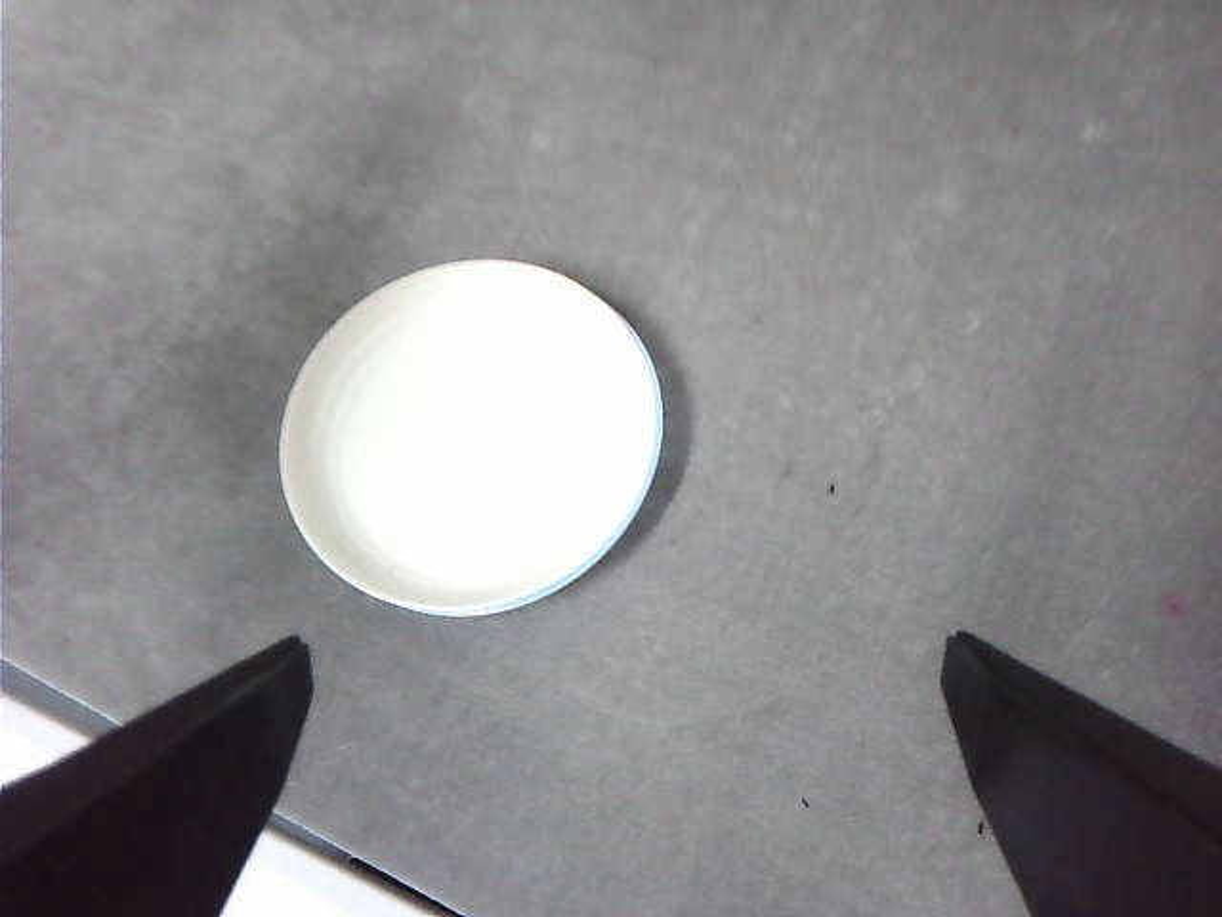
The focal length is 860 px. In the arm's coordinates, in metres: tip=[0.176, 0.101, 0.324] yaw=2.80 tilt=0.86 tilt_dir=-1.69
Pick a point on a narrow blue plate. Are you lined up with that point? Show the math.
Narrow blue plate: at (634, 497)
Where the gripper would land if lowered straight down: (787, 816)
Error right in the image ≈ -0.065 m
Error up in the image ≈ 0.149 m
Image right, in the arm's axes = (cos(yaw), sin(yaw)) = (cos(2.80), sin(2.80)) = (-0.942, 0.335)
Image up, in the arm's axes = (-sin(yaw), cos(yaw)) = (-0.335, -0.942)
Move = error right × image right + error up × image up = -0.065 × (-0.942, 0.335) + 0.149 × (-0.335, -0.942) = (0.011, -0.162) m
Goal = tip + move = (0.176, 0.101) + (0.011, -0.162) = (0.187, -0.061) m
Distance to move = √(0.011² + (-0.162)²) = 0.162 m
Lined up (within 0.02 m)? 0.162 ≥ 0.02, so no
